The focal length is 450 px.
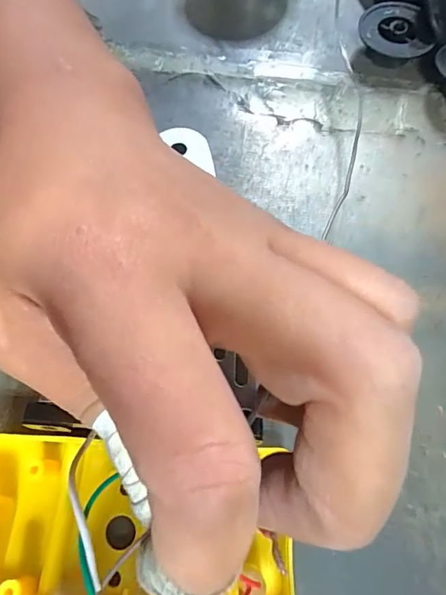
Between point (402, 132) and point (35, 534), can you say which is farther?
point (402, 132)

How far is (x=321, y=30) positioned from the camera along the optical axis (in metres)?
0.240

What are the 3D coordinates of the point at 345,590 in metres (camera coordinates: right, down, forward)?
(0.041, 0.098, 0.167)

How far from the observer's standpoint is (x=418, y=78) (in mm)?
231

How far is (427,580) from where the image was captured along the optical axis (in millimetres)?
170

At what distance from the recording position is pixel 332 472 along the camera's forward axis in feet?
0.249

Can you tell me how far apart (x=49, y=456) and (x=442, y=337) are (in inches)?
6.42

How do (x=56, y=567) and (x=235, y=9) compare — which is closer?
(x=56, y=567)

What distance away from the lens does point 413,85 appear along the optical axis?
229 mm

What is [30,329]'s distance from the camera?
106mm

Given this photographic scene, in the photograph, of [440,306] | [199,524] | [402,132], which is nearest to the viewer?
[199,524]

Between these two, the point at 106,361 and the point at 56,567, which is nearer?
the point at 106,361

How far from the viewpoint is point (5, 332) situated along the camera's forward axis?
10.5cm

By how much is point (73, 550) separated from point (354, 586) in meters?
0.098

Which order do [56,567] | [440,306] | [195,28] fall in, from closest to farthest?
[56,567]
[440,306]
[195,28]

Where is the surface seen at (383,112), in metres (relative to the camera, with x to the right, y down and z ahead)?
(0.079, -0.093, 0.223)

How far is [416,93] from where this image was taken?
227 millimetres

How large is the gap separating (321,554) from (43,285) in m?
0.141

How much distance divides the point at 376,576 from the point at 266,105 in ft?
0.669

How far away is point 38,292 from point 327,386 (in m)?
0.058

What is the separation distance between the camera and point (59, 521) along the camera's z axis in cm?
16.6

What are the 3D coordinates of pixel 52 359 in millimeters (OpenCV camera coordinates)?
(-41, 14, 108)
